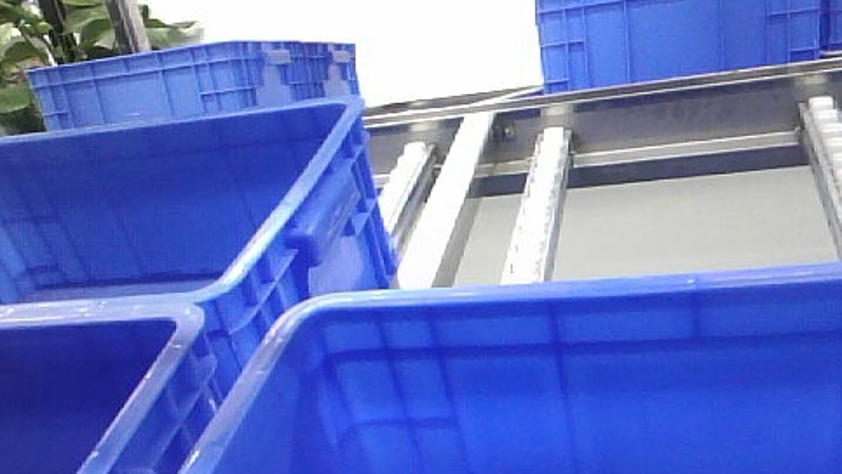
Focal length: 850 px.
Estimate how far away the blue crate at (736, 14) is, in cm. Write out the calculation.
True span ≈ 38.2 cm
Edges: (539, 40), (821, 4)
Span in pixels = √((821 − 539)² + (40 − 4)²) = 284 px
Depth = focal length × true span ÷ span in pixels = 850 × 38.2 ÷ 284 = 114.3 cm
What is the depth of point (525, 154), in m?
1.013
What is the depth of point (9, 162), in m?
0.793
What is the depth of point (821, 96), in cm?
91.8
